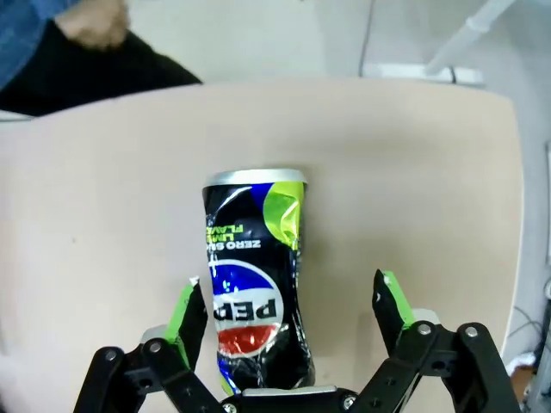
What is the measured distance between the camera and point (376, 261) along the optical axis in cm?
16.6

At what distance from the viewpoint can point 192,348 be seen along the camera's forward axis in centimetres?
11.4

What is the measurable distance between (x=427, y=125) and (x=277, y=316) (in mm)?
130

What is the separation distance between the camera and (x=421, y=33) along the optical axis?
940 millimetres

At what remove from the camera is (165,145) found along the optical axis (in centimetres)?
17.5

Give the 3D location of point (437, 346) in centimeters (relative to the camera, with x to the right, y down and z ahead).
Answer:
(5.6, 4.6, 9.1)

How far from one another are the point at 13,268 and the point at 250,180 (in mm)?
236

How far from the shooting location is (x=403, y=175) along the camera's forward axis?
162 millimetres

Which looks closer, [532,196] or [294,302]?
[294,302]

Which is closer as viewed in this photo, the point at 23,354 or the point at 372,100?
the point at 372,100

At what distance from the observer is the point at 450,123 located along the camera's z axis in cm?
15.7

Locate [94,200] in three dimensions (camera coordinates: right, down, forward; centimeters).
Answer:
(-12.0, -0.7, 18.3)

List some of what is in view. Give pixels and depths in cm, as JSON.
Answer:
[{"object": "crushed dark blue-green can", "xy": [251, 284], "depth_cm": 12.9}]

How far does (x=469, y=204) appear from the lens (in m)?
0.158

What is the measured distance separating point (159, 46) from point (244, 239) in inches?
47.95

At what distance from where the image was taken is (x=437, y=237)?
0.162m

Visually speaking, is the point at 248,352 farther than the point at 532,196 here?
No

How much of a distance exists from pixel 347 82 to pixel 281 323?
0.429 feet
